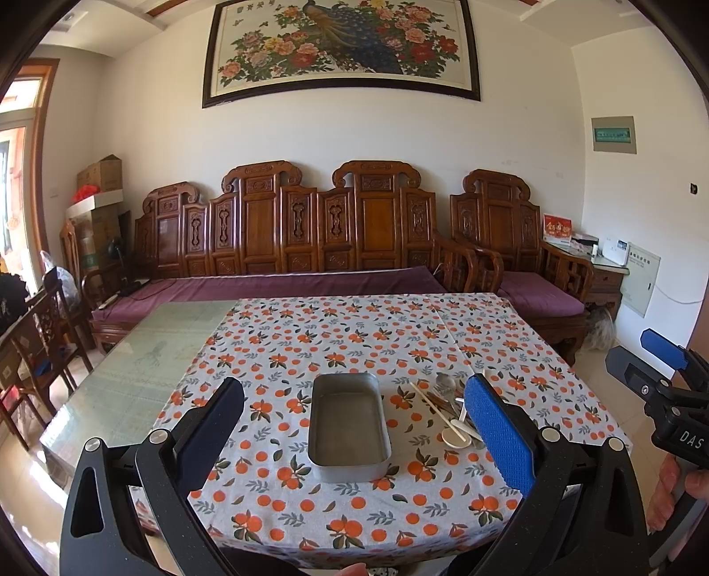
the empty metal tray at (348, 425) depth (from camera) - 18.2 inches.
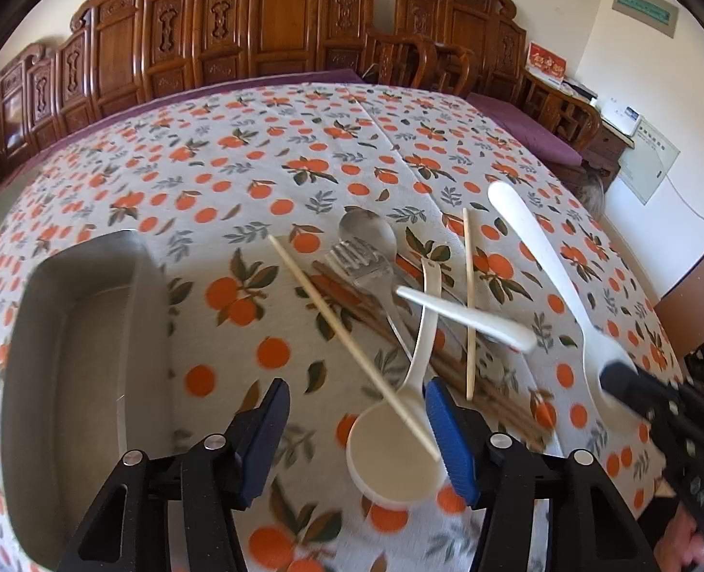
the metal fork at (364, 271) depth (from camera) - 7.7 inches.
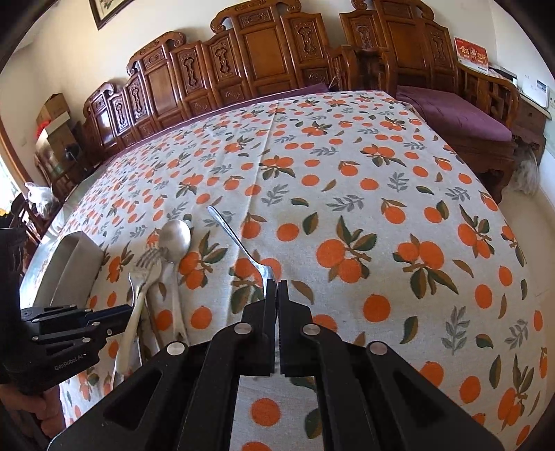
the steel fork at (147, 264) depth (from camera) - 7.9 inches.
